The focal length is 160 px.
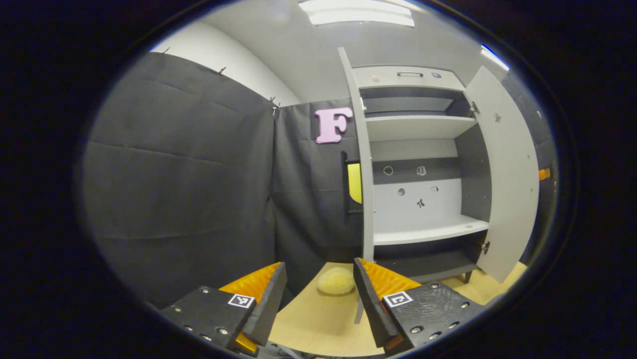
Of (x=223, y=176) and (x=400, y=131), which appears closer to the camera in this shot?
(x=400, y=131)

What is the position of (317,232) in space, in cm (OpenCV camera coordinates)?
(0.2, 37.9, 100.9)

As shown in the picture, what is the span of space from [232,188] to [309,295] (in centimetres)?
75.6

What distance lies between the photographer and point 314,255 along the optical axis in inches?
39.29

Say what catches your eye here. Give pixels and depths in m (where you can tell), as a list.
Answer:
- yellowish coaster (336, 280): 0.602 m
- bench (319, 324)

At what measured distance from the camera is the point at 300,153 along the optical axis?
1108 mm

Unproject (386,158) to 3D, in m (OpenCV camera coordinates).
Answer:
(0.342, -0.132, 0.730)

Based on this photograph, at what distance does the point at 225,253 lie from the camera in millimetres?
652

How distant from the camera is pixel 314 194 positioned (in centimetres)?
103.9

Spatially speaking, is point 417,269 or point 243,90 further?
point 243,90

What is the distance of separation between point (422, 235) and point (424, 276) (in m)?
0.22

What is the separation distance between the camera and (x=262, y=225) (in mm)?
988

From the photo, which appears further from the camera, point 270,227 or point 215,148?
point 270,227

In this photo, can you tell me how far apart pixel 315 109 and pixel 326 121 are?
173 mm

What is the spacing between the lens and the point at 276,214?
1106 mm

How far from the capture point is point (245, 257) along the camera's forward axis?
774mm

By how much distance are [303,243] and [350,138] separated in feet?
2.87

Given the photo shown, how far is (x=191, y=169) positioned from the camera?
0.57m
